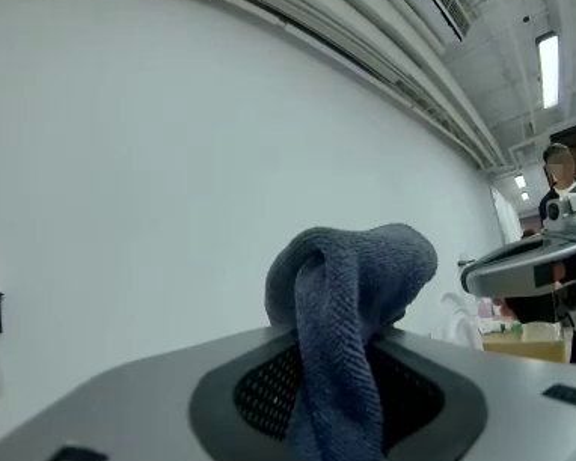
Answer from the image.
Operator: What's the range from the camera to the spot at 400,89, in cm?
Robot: Approx. 164.3 centimetres.
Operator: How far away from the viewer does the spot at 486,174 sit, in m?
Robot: Approx. 3.275 metres.
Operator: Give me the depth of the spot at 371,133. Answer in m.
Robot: Approx. 1.364 metres.
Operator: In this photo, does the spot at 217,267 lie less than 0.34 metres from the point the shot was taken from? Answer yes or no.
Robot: No.
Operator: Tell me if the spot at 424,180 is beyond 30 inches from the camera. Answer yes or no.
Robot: Yes.
